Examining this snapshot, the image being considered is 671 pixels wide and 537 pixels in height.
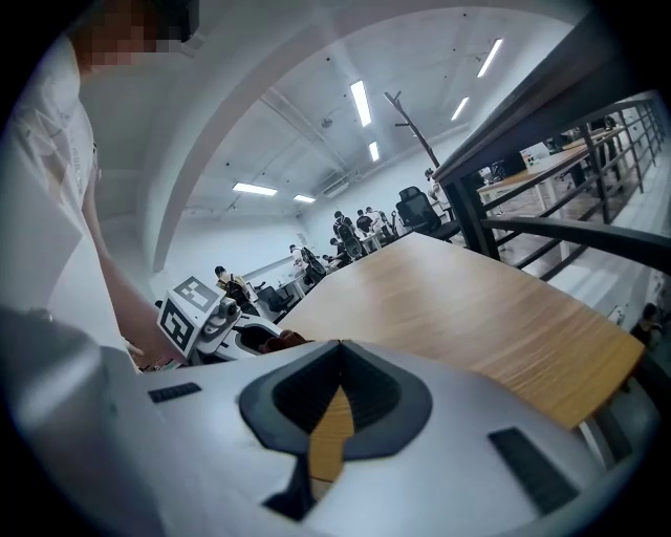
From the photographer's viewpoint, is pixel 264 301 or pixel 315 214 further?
pixel 315 214

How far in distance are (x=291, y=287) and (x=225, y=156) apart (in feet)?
10.59

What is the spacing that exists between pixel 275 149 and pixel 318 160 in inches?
57.97

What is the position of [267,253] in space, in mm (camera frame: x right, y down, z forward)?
(-1908, -330, 4085)

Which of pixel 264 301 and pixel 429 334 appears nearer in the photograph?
pixel 429 334

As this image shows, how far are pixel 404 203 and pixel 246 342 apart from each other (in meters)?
2.28

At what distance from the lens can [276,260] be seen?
423.4 centimetres

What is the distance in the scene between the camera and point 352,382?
0.287 ft

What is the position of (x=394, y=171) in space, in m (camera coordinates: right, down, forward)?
(1.807, -2.987, 4.426)

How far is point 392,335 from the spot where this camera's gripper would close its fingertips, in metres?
0.19

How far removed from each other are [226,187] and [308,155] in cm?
205.7

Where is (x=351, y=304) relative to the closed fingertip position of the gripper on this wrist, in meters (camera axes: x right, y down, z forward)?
(0.050, 0.070, 0.377)

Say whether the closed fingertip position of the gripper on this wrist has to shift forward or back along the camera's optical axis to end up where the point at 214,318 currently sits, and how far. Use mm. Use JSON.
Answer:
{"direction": "forward", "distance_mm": 70}

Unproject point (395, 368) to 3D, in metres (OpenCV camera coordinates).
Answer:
(0.028, 0.049, 0.065)

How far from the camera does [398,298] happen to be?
364 millimetres

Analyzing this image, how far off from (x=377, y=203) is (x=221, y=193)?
4.17 m

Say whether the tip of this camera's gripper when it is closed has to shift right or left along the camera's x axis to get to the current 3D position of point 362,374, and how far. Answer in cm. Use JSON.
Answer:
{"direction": "right", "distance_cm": 2.1}

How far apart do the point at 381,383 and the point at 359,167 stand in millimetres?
5697

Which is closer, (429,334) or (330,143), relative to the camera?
(429,334)

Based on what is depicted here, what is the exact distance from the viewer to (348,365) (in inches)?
3.68

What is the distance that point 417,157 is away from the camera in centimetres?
417.3

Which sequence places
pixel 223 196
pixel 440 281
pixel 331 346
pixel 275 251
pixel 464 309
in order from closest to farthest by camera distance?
pixel 331 346 < pixel 464 309 < pixel 440 281 < pixel 223 196 < pixel 275 251

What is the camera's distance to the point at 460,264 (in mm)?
330

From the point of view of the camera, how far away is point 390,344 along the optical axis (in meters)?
0.23

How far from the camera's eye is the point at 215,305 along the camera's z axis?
180 millimetres

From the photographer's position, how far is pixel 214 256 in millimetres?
2859

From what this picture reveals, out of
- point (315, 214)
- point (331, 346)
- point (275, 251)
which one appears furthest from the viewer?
point (315, 214)
